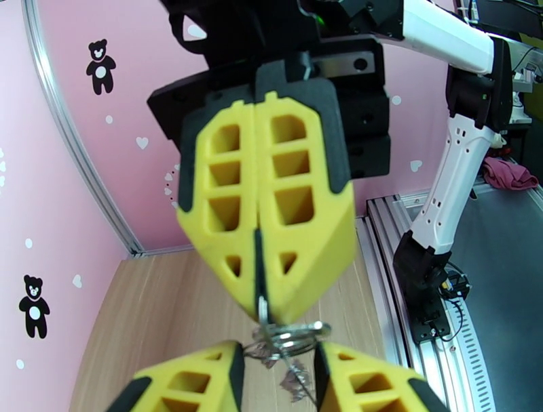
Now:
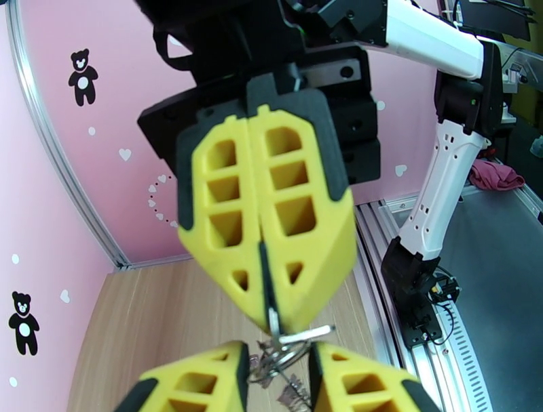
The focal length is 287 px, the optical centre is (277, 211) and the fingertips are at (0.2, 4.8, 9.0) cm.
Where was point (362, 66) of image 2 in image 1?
[376, 59]
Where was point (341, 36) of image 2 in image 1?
[359, 27]
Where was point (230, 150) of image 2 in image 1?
[235, 134]
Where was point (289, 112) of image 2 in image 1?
[296, 100]
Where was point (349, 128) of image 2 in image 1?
[360, 121]
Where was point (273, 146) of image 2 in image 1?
[278, 133]
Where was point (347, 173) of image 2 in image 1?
[351, 165]
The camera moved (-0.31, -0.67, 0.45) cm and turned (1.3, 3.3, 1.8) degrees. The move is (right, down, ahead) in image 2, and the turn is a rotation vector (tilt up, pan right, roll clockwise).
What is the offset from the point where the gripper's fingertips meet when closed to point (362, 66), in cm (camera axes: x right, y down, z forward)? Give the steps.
Same point in image 1: (376, 59)
Lens distortion: too large to triangulate
Depth ≈ 10.8 cm
Right of the camera ≈ 3.7 cm
Down from the camera ≈ -6.3 cm
Offset = (right, down, depth) - fingertips = (3.7, -6.3, 10.8) - (0.2, 4.8, 9.0) = (3.5, -11.1, 1.8) cm
Would closing now pinch that exact spot? no
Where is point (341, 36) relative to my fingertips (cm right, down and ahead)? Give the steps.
Same point in image 1: (359, 27)
Lens distortion: too large to triangulate
Depth ≈ 15.9 cm
Right of the camera ≈ 4.2 cm
Down from the camera ≈ -11.8 cm
Offset = (right, down, depth) - fingertips = (4.2, -11.8, 15.9) - (0.2, 4.8, 9.0) = (4.0, -16.6, 6.9) cm
Would closing now pinch that exact spot? no
